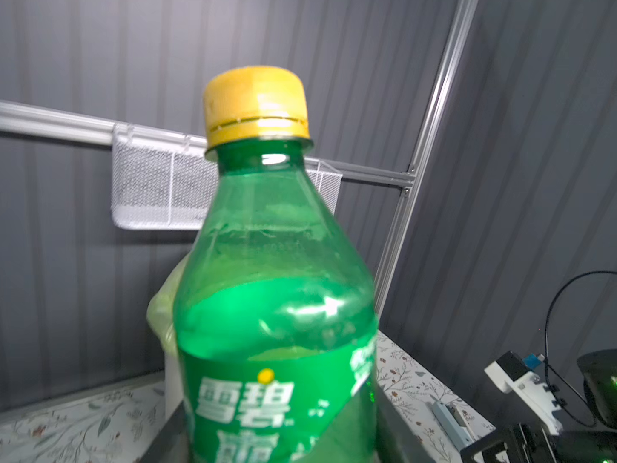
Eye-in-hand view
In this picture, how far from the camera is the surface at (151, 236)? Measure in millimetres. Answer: 509 mm.
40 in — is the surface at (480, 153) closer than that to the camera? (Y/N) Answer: Y
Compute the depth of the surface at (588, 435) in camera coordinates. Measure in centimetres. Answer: Its depth is about 35 cm.
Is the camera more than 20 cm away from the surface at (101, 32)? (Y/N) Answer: Y
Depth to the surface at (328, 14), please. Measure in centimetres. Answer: Around 56 cm.
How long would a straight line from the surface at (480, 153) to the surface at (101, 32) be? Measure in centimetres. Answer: 82 cm
